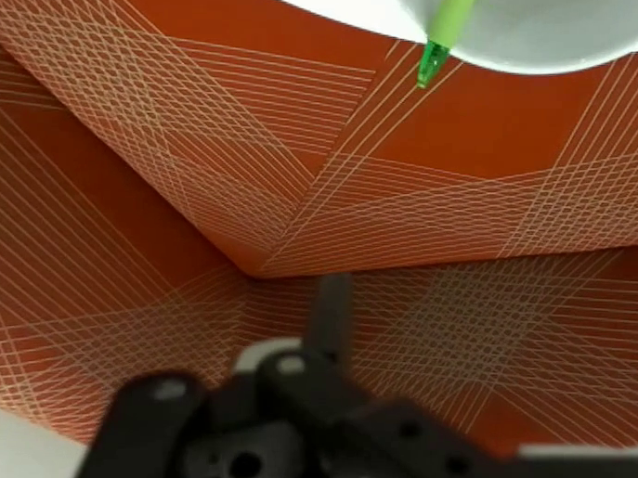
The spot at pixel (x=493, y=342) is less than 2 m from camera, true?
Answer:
yes
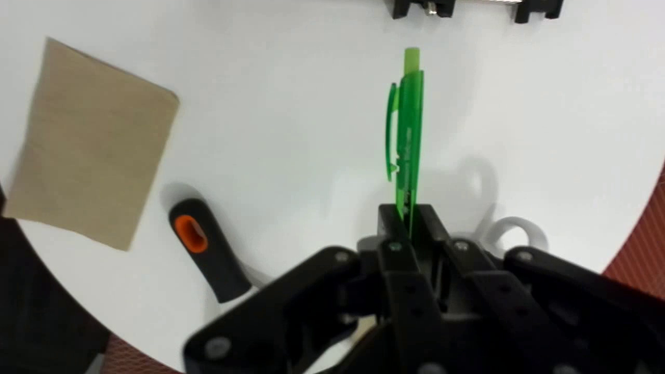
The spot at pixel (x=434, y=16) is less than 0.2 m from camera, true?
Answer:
no
